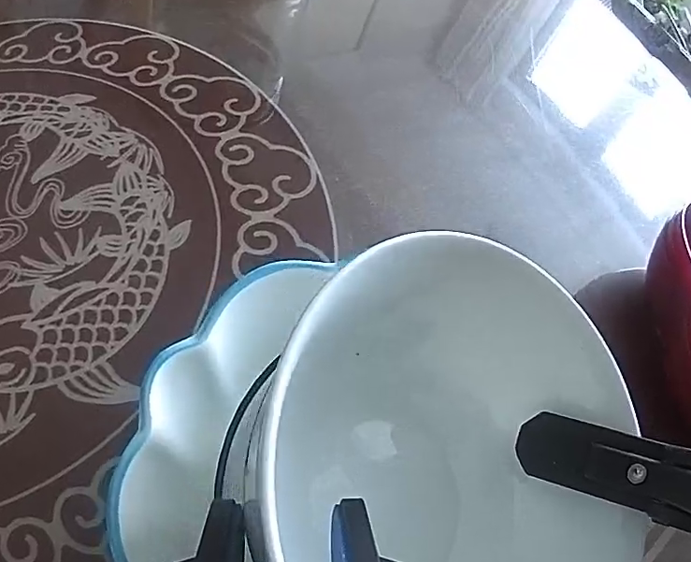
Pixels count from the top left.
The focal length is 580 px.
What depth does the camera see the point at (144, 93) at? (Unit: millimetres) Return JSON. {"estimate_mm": 280}
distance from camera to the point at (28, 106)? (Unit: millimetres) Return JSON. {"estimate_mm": 255}
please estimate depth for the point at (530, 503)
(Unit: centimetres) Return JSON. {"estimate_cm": 14.5}
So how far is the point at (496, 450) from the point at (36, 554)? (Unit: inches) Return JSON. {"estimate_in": 6.1}
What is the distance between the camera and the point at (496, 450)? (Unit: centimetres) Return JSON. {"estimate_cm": 15.1}
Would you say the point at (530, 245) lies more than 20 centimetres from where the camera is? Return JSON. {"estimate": true}
